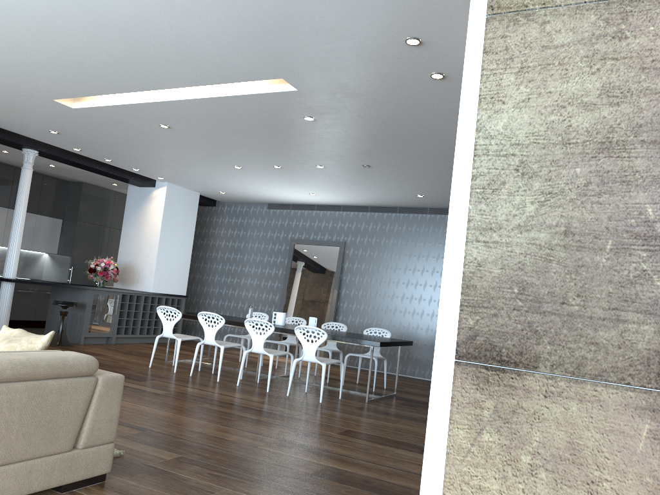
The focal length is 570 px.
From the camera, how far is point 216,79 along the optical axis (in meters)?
5.16

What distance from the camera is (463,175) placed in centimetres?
248

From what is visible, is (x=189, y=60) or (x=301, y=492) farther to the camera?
(x=189, y=60)

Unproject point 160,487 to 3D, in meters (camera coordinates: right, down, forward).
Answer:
(-0.94, 1.33, 3.17)

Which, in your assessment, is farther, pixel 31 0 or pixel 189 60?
pixel 189 60

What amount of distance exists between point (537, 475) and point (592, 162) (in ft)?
2.67

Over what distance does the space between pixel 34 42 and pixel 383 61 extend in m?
2.93

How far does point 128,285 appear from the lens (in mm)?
10715

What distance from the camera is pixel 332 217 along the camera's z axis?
11024mm

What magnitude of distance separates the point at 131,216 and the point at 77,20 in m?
7.01

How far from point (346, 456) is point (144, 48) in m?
3.60

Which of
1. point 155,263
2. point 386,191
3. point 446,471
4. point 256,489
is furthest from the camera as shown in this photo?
point 155,263

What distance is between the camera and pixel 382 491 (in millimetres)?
3544

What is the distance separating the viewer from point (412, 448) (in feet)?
15.6

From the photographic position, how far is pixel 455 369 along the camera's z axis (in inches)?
62.1

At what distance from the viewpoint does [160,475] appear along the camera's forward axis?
3371 millimetres

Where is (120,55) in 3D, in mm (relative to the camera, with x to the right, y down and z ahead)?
(-1774, -1632, 4848)

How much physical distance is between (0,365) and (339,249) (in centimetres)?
842

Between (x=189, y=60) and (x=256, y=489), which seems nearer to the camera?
(x=256, y=489)

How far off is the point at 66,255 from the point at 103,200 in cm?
139

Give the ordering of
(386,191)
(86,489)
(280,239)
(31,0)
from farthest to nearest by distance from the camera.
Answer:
(280,239), (386,191), (31,0), (86,489)

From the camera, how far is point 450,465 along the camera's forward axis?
1548 millimetres

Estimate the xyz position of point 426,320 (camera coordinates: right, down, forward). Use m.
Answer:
(1.67, 1.26, 9.92)
